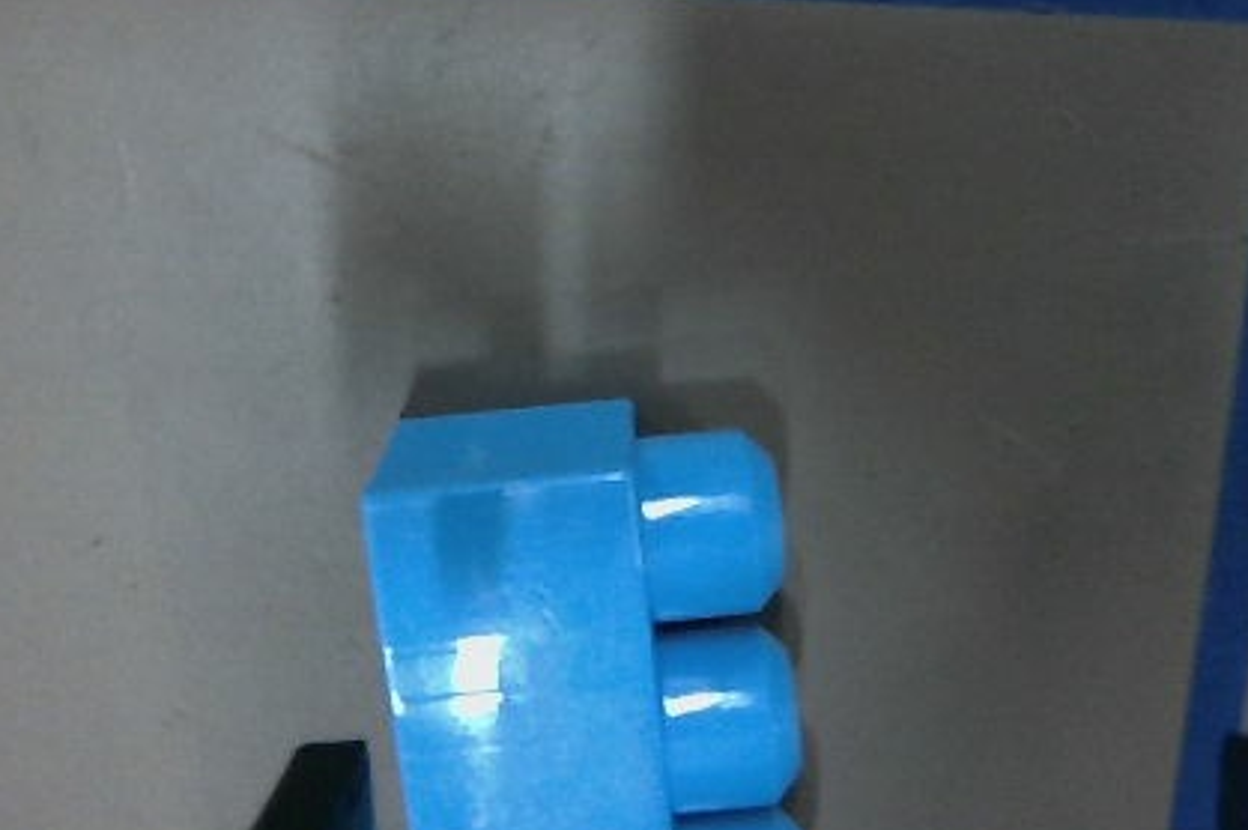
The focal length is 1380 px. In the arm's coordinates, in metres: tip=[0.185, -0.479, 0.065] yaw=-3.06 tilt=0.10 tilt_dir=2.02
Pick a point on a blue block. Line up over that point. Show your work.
Blue block: at (598, 744)
Going straight down, the gripper lands at: (775, 615)
Offset right in the image ~ -0.025 m
Offset up in the image ~ -0.015 m
Image right, in the arm's axes = (cos(yaw), sin(yaw)) = (cos(-3.06), sin(-3.06)) = (-0.997, -0.082)
Image up, in the arm's axes = (-sin(yaw), cos(yaw)) = (0.082, -0.997)
Move = offset right * image right + offset up * image up = -0.025 * (-0.997, -0.082) + (-0.015) * (0.082, -0.997) = (0.024, 0.017) m
New position = tip + move = (0.185, -0.479) + (0.024, 0.017) = (0.209, -0.462) m
Length of the move = sqrt(0.024**2 + 0.017**2) = 0.029 m
Lined up to begin with (within 0.02 m)? 0.029 >= 0.02, so no
